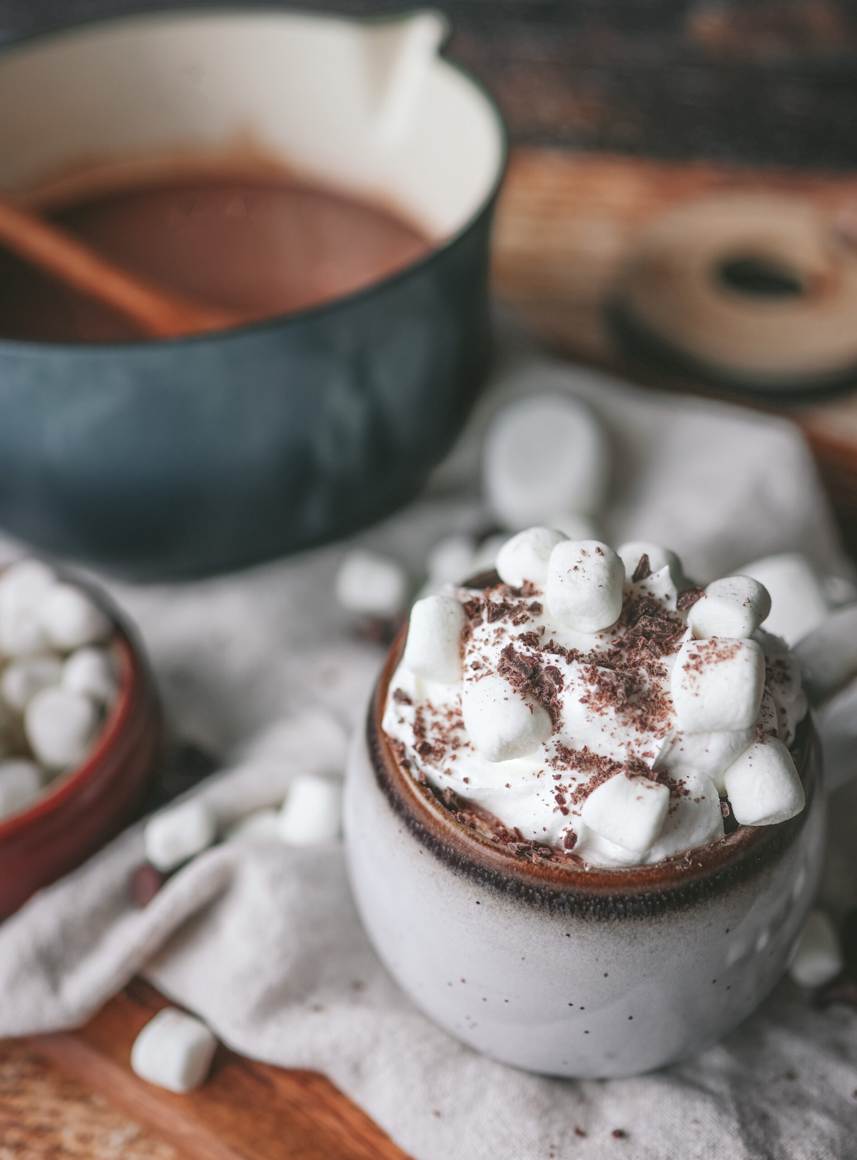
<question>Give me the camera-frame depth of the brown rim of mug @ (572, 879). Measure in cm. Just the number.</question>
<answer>31.0</answer>
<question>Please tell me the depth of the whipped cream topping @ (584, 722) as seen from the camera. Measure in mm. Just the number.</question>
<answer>318</answer>
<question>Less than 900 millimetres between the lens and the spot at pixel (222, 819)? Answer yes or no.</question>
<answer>Yes</answer>
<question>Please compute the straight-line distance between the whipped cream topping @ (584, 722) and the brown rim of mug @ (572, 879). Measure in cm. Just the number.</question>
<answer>3.2</answer>
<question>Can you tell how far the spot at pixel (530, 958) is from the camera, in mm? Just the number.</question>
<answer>318</answer>
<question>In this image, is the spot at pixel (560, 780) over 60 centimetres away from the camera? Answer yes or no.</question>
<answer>No</answer>
